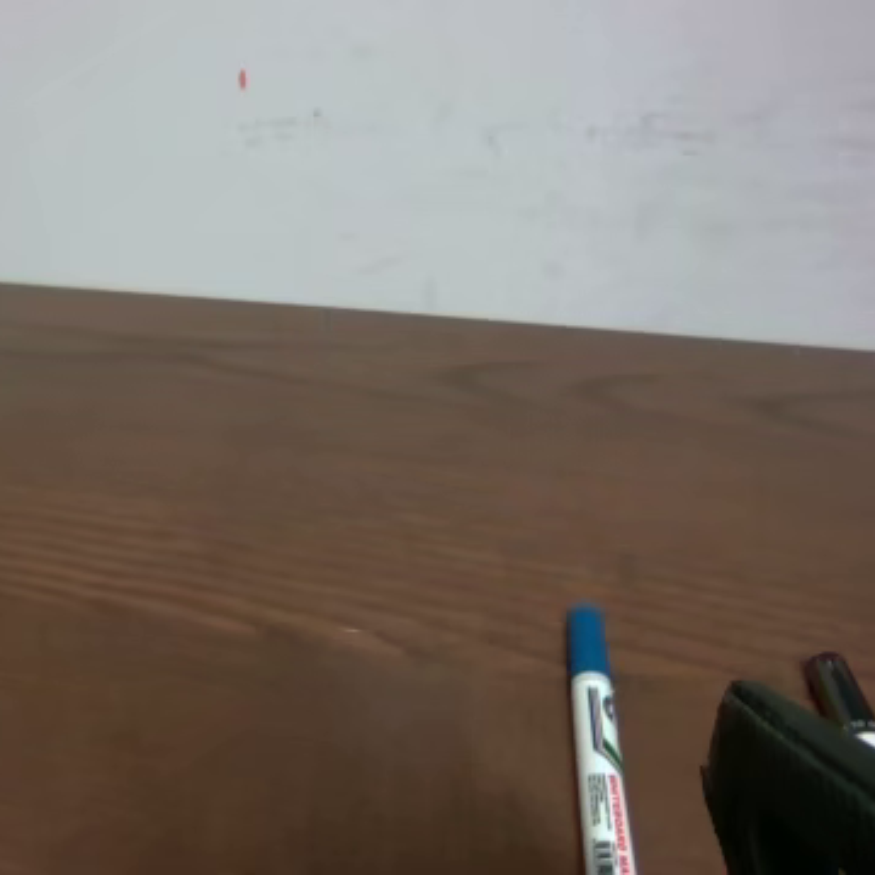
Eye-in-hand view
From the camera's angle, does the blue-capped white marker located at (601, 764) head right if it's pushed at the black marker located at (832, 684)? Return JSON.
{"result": "yes"}
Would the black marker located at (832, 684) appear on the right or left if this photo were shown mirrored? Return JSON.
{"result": "left"}
